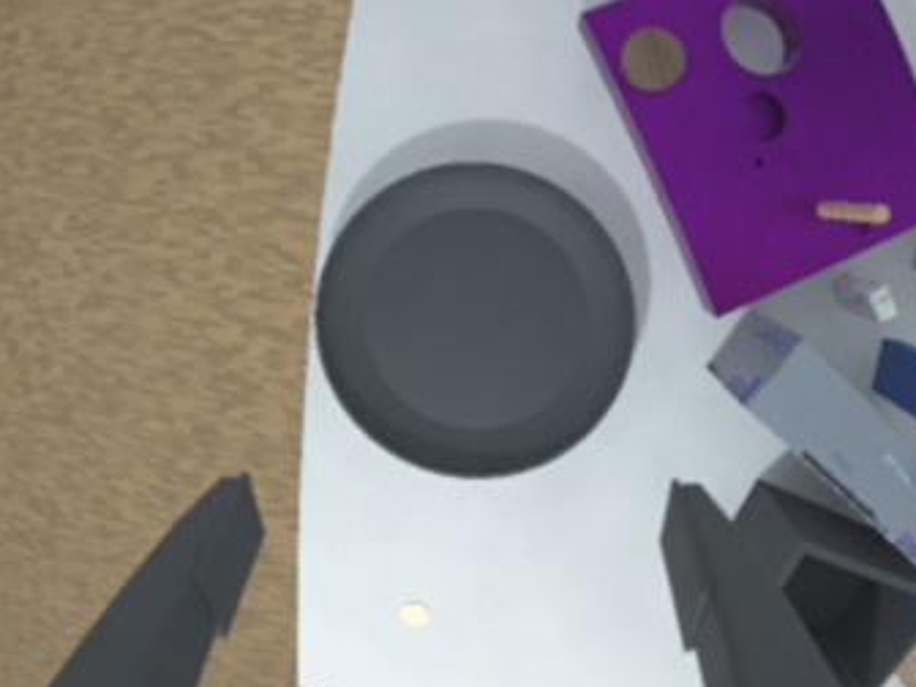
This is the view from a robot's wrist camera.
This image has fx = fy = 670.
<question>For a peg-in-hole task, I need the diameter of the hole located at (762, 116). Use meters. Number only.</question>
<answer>0.029</answer>
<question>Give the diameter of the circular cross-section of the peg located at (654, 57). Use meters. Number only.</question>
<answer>0.033</answer>
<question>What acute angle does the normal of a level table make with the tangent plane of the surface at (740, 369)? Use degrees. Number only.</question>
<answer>0</answer>
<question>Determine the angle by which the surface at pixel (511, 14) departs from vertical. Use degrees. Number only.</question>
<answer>90</answer>
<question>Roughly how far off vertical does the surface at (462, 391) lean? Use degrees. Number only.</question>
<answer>90</answer>
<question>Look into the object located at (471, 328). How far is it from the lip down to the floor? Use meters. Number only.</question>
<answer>0.019</answer>
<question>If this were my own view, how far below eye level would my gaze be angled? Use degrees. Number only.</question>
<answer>76</answer>
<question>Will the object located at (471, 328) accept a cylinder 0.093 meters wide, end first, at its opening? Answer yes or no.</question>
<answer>yes</answer>
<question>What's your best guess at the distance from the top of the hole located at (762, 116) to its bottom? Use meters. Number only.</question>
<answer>0.018</answer>
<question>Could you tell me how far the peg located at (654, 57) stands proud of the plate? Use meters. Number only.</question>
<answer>0.011</answer>
